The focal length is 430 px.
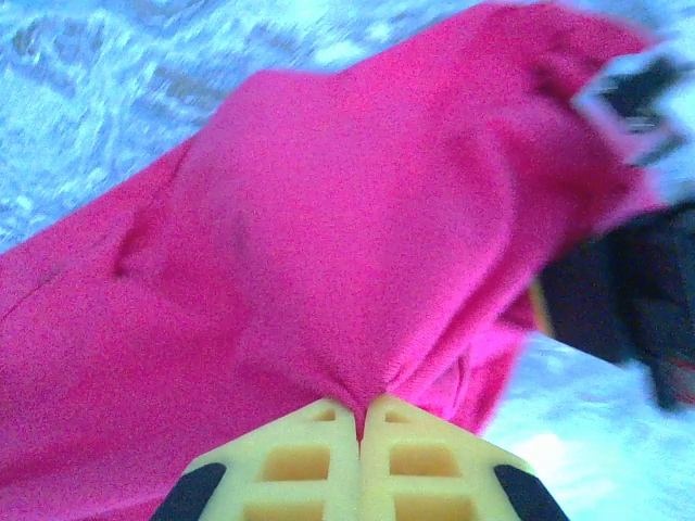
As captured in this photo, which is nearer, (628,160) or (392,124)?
(628,160)

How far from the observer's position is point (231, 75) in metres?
0.259

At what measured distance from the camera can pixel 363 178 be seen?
0.716 ft

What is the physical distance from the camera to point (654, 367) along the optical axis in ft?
0.501

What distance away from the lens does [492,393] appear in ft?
0.786

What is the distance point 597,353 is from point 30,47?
1.111 feet

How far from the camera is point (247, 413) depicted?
0.204 metres

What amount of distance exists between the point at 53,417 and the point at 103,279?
71mm

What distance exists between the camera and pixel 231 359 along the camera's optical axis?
0.212 m

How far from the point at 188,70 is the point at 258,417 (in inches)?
8.04

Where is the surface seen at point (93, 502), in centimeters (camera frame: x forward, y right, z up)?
(20.2, -12.4, -11.5)

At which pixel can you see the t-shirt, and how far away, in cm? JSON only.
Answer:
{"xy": [326, 217], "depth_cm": 20.3}

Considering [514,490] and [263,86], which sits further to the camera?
[263,86]

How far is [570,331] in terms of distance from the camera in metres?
0.195

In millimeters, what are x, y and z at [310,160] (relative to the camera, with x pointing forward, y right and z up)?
(220, -22, 52)

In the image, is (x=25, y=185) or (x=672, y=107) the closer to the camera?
(x=672, y=107)

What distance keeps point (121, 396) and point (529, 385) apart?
23.3 centimetres

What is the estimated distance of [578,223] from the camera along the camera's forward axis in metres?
0.234
